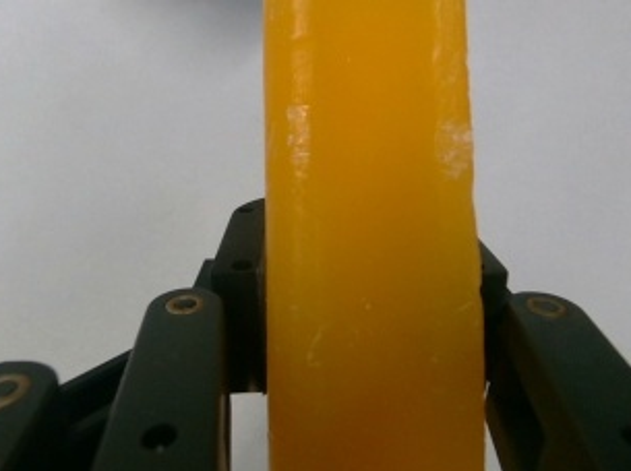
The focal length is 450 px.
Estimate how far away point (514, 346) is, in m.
0.07
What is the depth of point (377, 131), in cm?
7.3
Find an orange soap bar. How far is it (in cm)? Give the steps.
Location: (375, 327)
Edge pixels: (268, 248), (477, 247)
Span in pixels = √((477 - 268)² + (248 - 247)²) = 209 px
True span ≈ 3.5 cm
Depth = focal length × true span / span in pixels = 450 × 3.5 / 209 = 7.5 cm
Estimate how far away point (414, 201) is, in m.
0.07
